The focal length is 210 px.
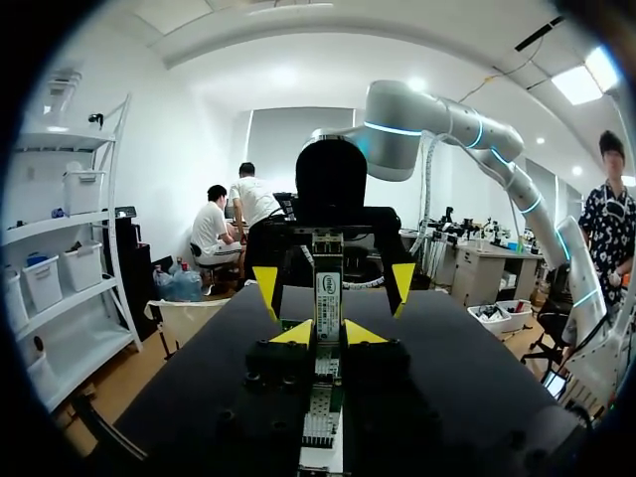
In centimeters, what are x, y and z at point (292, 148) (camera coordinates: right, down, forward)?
(-52.1, -141.0, 286.8)

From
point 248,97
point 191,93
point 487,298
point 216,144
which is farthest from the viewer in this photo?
point 216,144

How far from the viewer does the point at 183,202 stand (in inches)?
83.43

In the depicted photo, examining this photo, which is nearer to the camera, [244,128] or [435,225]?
[435,225]

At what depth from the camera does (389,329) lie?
0.438 metres

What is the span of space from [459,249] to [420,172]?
147.2 cm

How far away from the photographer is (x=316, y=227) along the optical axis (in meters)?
0.198

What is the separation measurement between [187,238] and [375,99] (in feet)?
9.051

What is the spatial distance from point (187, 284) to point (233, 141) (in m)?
2.486

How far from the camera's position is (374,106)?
0.880 ft

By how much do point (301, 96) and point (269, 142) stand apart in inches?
34.11

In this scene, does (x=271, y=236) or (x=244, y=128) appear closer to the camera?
(x=271, y=236)

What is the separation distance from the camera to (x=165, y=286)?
4.525 ft

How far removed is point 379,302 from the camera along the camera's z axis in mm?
576

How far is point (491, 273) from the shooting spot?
59.49 inches

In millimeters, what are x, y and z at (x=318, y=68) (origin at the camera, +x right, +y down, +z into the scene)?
(-102, -1970, 1741)

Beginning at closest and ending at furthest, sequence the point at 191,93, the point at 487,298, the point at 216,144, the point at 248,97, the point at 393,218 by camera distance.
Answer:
1. the point at 393,218
2. the point at 487,298
3. the point at 191,93
4. the point at 248,97
5. the point at 216,144

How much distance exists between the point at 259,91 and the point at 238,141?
38.00 inches

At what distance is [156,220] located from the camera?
1.686 m

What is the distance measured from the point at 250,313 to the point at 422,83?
9.015 feet

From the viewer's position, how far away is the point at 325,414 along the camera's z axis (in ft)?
0.412

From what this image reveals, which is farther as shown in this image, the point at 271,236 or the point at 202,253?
the point at 202,253

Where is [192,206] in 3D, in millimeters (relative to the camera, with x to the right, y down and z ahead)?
(-1772, -484, 2298)
